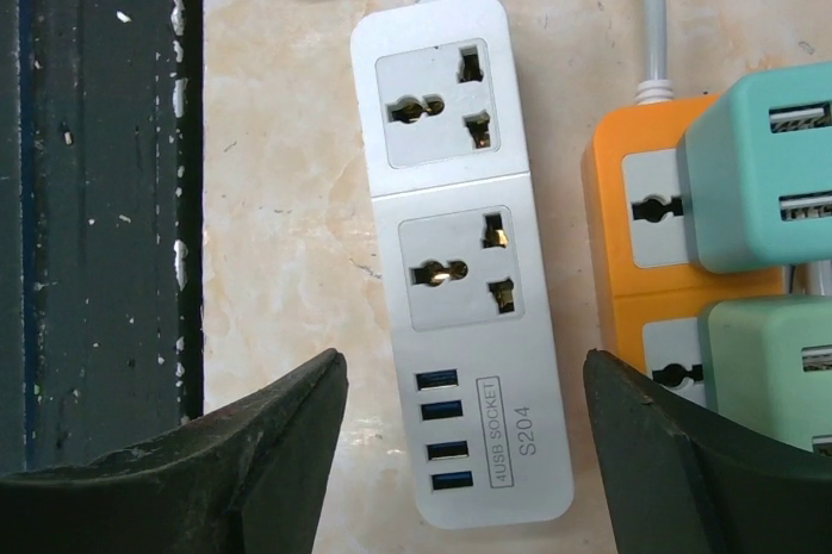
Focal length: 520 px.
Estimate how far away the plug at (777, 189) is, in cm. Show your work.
Actual span ≈ 3.9 cm
Opposite edges: (763, 71), (787, 263)
Span in the image = √((787 - 763)² + (263 - 71)²) = 193 px
Depth = focal length × actual span / span in the image = 520 × 3.9 / 193 = 10.5 cm
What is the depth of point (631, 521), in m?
0.107
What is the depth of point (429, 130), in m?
0.152
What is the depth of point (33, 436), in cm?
19.7
